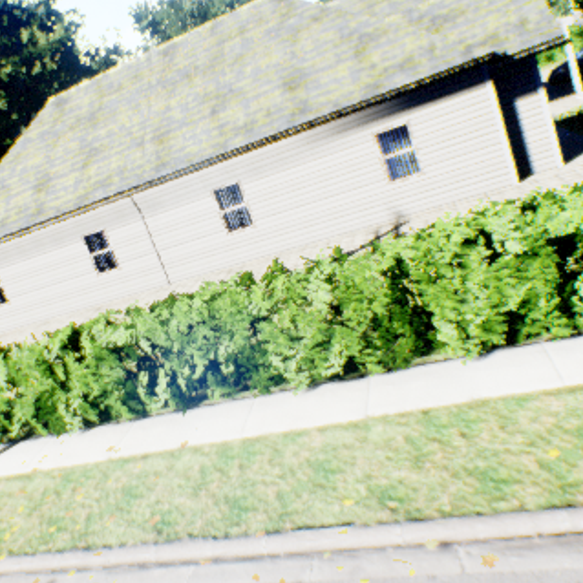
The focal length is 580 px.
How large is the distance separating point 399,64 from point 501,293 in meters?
10.3

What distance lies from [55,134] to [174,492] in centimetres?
1803

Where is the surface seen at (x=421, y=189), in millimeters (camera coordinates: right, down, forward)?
(3457, -2889, 16941)

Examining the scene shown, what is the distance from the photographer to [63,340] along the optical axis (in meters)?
9.98

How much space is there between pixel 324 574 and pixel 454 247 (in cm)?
432

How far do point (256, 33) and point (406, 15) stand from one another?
16.0ft

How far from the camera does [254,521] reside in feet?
21.2

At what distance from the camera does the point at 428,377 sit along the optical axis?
8295mm

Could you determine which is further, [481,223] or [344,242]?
[344,242]

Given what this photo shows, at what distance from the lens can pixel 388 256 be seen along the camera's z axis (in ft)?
27.8

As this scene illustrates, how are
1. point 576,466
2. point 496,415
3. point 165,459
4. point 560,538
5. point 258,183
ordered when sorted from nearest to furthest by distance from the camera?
1. point 560,538
2. point 576,466
3. point 496,415
4. point 165,459
5. point 258,183

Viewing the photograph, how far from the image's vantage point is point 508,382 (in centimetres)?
762

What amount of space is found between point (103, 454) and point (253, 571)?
399 cm

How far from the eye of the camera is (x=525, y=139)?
54.6 feet

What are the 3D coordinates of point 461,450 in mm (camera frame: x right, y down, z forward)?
(1724, 1656, 6657)

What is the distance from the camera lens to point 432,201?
55.9 feet

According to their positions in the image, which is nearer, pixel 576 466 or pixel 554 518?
pixel 554 518

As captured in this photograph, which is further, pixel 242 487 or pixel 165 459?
pixel 165 459

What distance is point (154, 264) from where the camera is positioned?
19043 mm

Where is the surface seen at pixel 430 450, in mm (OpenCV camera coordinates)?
(1444, 1708, 6801)

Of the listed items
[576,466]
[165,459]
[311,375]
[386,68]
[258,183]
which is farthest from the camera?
[258,183]

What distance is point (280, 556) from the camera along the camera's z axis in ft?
19.9

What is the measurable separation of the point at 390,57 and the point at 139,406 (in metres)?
11.9
